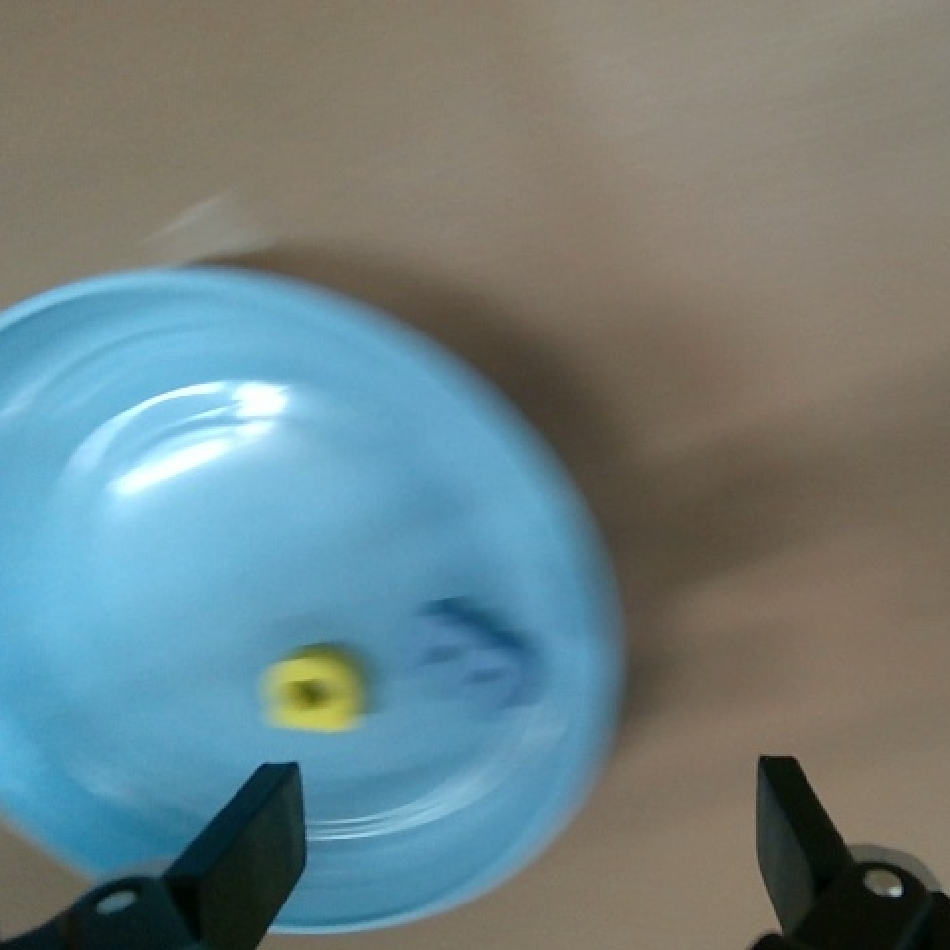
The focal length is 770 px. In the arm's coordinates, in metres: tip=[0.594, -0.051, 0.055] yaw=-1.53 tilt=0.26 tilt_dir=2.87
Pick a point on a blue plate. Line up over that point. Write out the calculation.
Blue plate: pixel (139, 495)
Spot straight below the gripper: (558, 651)
Offset right in the image: about -0.116 m
Offset up in the image: about 0.043 m
Image right, in the arm's axes = (cos(yaw), sin(yaw)) = (cos(-1.53), sin(-1.53)) = (0.041, -0.999)
Image up, in the arm's axes = (-sin(yaw), cos(yaw)) = (0.999, 0.041)
Move = offset right * image right + offset up * image up = -0.116 * (0.041, -0.999) + 0.043 * (0.999, 0.041) = (0.038, 0.118) m
Goal = tip + move = (0.594, -0.051) + (0.038, 0.118) = (0.632, 0.067) m
Distance to move = sqrt(0.038^2 + 0.118^2) = 0.124 m
Lined up to begin with (within 0.02 m)? 0.124 >= 0.02, so no
